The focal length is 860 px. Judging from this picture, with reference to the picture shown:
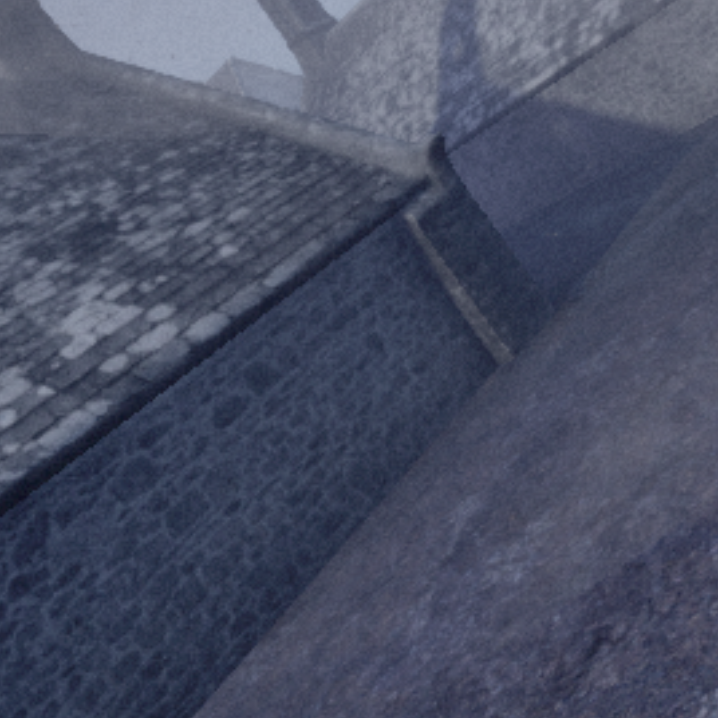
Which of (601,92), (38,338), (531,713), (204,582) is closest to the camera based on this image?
(531,713)

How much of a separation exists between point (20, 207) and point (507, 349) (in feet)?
23.2

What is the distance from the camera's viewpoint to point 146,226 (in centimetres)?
1214

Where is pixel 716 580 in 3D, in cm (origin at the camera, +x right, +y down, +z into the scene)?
(224, 135, 535)

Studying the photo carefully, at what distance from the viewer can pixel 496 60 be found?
22.2 metres

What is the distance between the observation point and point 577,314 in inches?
478

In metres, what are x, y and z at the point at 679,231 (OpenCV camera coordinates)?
(4.81, -1.89, 12.14)

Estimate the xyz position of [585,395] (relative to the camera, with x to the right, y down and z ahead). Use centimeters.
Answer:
(252, 37, 937)

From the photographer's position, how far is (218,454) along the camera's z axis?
10.3m

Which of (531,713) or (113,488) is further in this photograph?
(113,488)

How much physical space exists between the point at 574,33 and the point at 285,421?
1360 cm

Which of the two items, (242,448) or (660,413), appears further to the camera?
(242,448)

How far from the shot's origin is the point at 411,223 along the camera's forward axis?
39.8 feet

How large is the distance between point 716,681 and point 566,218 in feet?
51.3

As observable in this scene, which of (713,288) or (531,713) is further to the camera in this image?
(713,288)

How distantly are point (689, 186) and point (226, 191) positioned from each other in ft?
25.5

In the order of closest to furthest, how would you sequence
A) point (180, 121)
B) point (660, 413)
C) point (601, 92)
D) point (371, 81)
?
point (660, 413)
point (180, 121)
point (601, 92)
point (371, 81)

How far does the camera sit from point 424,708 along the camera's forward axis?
6.65 metres

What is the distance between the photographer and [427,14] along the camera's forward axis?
1031 inches

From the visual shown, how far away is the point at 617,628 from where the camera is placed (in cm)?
572

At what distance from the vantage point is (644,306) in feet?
34.3

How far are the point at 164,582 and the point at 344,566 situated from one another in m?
1.83

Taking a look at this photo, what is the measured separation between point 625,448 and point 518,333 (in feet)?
16.5
